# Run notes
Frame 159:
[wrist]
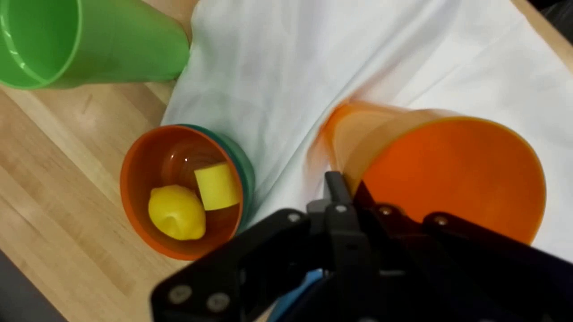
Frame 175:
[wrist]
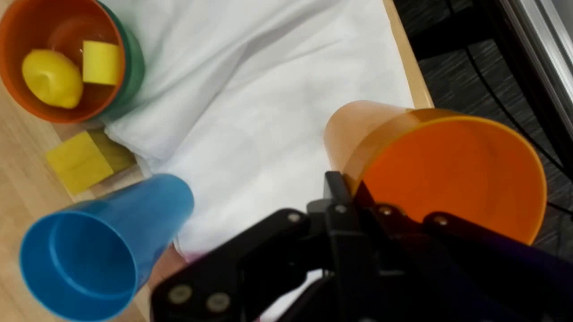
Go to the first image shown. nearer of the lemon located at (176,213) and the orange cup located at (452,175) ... the orange cup
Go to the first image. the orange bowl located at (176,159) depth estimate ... 334 millimeters
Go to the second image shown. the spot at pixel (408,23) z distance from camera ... 1294 millimeters
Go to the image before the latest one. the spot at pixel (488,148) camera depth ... 163 millimeters
